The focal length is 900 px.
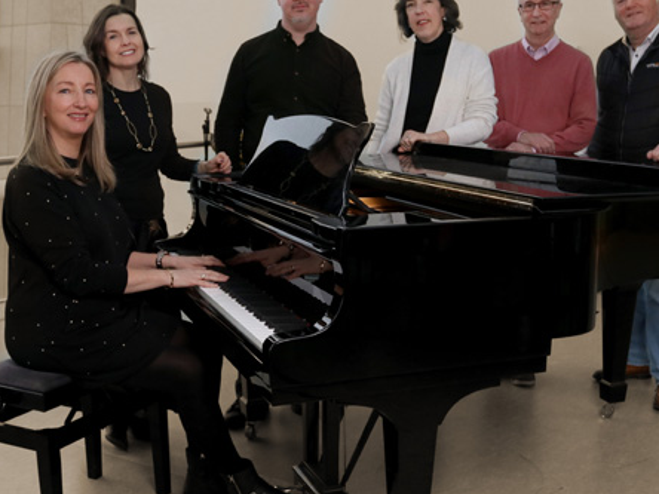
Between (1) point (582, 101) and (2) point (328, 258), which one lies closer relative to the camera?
(2) point (328, 258)

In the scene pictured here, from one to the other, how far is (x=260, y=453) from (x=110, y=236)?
99cm

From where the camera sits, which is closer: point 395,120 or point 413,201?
point 413,201

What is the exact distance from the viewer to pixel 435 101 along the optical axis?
347 cm

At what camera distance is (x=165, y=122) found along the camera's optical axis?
312 centimetres

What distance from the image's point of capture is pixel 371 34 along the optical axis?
6139mm

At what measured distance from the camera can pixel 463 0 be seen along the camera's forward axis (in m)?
5.64

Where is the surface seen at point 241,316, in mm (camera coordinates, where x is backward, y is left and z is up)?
(-2128, 210, -166)

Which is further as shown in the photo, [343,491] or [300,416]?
[300,416]

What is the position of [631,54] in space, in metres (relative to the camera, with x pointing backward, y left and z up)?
(-3.54, -1.17, 0.75)

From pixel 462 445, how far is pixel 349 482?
51 cm

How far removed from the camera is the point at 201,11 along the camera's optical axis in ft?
23.1

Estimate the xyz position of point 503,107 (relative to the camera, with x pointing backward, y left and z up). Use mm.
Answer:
(-3826, -734, 587)

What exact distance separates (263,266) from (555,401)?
1666 mm

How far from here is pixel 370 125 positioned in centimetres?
211

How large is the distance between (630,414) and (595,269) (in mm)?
1392

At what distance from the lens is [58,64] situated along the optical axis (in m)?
2.30

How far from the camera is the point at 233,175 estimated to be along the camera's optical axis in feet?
9.54

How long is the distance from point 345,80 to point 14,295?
5.62ft

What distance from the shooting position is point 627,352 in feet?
10.8

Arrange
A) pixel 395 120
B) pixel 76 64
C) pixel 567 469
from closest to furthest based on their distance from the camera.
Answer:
pixel 76 64
pixel 567 469
pixel 395 120

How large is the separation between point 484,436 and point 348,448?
0.50 m

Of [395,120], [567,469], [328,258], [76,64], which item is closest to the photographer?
[328,258]
